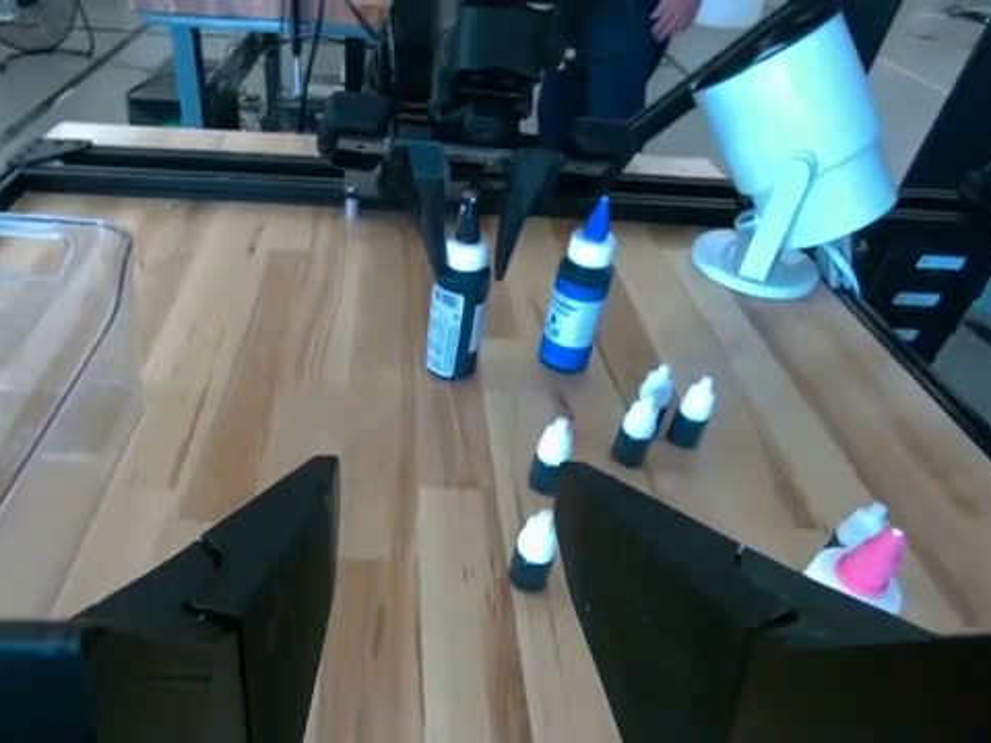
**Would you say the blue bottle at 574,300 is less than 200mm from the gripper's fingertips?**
no

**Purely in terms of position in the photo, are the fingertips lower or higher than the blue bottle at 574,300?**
lower

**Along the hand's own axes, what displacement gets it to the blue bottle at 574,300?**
right 101mm, then down 44mm, then forward 322mm

